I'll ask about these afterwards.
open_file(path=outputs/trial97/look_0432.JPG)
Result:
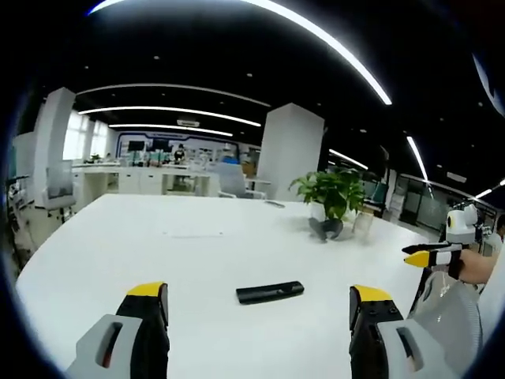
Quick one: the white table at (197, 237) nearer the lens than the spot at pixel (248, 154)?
yes
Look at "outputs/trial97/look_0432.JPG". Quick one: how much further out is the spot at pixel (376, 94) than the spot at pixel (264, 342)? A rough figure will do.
Roughly 1.2 m farther from the camera.
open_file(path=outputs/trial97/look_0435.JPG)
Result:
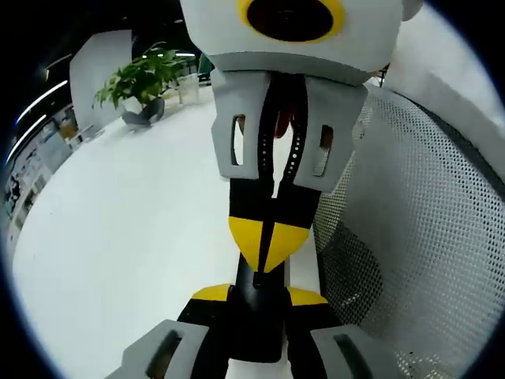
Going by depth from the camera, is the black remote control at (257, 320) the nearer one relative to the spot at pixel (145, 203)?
yes
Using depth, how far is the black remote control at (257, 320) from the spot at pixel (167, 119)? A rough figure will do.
Straight line: 0.6 m.
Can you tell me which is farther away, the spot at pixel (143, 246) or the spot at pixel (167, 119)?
The spot at pixel (167, 119) lies farther out.
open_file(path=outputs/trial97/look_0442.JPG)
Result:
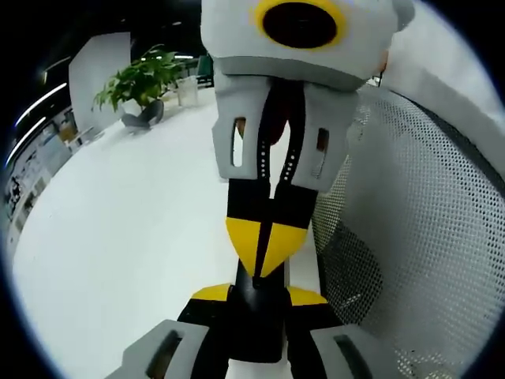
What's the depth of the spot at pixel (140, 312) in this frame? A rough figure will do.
Roughly 0.1 m.
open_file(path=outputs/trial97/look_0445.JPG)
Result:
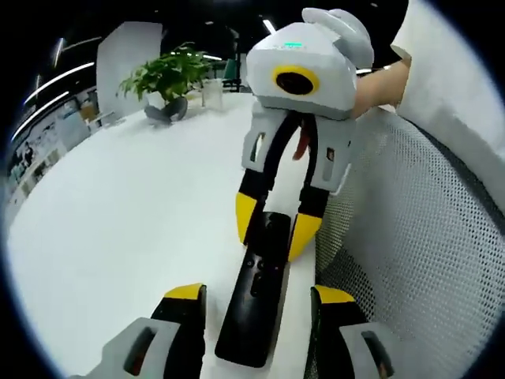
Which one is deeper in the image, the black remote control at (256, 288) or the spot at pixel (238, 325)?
The black remote control at (256, 288) lies farther out.
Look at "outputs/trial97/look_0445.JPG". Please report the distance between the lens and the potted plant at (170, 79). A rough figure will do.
It's 0.4 m away.
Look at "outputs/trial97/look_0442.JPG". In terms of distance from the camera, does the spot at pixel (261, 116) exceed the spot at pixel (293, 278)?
no
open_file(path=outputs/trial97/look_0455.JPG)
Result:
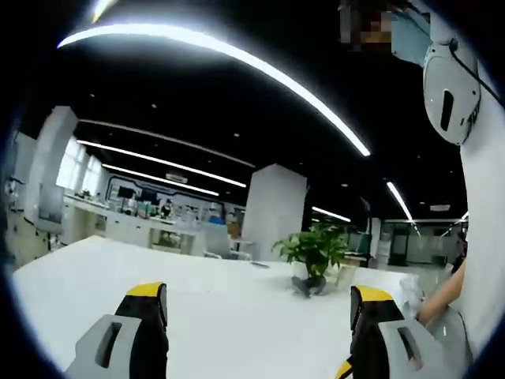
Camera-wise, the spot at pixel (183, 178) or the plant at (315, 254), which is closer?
The plant at (315, 254), by the look of it.
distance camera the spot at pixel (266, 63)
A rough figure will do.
Its depth is about 1.1 m.
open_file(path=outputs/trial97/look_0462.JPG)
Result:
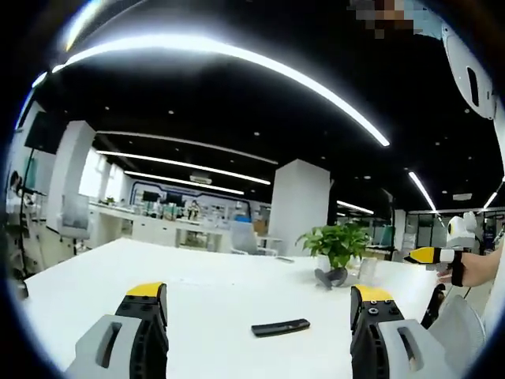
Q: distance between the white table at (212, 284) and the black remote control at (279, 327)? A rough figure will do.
approx 0.3 m
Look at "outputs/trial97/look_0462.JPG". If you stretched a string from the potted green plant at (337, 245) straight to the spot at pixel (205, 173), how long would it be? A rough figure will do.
I'd say 4.1 m.
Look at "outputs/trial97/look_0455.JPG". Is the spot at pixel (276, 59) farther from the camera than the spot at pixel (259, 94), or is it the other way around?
Probably the spot at pixel (259, 94).
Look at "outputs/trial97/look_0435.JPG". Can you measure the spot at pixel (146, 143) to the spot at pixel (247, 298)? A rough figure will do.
roughly 0.4 m
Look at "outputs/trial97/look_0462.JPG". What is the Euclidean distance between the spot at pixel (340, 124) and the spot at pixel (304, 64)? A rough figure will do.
It comes to 1.0 m.
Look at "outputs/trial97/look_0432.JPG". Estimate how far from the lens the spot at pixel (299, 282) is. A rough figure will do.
0.4 m from the camera.
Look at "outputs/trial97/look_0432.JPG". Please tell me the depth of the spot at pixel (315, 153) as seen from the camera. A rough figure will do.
That's 3.0 m.
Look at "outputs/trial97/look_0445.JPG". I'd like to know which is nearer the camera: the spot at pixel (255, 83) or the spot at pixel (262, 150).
The spot at pixel (255, 83), I think.
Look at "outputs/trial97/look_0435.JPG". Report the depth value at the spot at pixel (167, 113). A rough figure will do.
That's 0.5 m.
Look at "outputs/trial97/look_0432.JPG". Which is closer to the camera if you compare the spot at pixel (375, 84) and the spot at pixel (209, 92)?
The spot at pixel (375, 84) is closer.
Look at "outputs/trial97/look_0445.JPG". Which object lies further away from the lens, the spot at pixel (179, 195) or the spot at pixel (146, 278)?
The farther one is the spot at pixel (179, 195).
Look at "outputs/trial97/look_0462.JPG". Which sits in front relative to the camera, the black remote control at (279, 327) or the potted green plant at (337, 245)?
The black remote control, I think.
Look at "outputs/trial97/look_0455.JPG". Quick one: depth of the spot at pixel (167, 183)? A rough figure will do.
Somewhere near 4.0 m.
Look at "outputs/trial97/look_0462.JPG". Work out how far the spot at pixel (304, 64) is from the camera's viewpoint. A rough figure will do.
I'd say 1.1 m.
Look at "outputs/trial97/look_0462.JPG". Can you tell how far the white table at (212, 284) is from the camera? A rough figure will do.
0.6 m or so.
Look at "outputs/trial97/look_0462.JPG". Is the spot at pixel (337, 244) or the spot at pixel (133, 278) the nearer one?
The spot at pixel (133, 278) is closest.
